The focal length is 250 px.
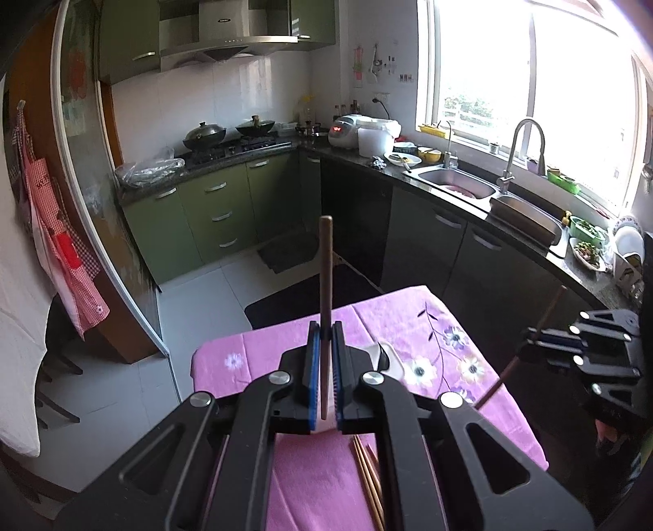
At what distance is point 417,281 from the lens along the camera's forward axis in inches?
47.19

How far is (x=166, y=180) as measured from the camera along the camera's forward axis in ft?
4.157

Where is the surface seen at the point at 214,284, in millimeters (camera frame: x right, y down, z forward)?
(-796, 118, 1693)

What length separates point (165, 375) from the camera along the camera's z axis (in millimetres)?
1120

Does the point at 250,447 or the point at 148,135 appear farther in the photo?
the point at 148,135

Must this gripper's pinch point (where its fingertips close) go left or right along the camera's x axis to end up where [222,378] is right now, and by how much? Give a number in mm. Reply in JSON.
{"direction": "left", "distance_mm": 203}

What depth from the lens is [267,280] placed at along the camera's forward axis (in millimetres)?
1733

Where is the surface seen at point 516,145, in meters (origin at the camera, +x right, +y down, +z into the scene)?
(1.049, -0.666, 0.940)

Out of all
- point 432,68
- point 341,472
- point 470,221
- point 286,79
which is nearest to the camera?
point 341,472

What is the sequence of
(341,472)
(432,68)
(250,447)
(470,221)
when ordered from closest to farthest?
(250,447) < (341,472) < (470,221) < (432,68)

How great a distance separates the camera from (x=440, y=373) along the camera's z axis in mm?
434

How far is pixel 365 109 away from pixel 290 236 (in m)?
1.196

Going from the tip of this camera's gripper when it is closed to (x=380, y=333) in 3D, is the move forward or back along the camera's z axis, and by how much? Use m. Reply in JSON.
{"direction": "forward", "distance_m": 0.389}

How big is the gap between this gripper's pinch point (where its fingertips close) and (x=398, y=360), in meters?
0.217

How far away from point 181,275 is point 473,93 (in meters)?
2.350

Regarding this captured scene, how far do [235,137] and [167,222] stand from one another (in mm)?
919

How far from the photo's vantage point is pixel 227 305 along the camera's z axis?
60.81 inches

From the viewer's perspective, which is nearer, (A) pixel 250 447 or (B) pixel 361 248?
(A) pixel 250 447

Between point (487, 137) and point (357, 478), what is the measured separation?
65.98 inches

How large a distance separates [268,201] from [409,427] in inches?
72.02

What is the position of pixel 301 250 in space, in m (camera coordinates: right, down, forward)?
(-0.173, -0.133, 1.939)

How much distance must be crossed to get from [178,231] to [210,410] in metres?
1.724

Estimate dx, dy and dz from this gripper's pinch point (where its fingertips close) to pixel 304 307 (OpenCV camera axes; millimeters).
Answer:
(-119, 208, 1399)

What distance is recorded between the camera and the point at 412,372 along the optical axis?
0.442 metres

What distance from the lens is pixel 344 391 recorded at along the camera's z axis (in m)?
0.076

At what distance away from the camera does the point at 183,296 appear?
1.592 m

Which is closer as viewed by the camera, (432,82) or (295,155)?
(432,82)
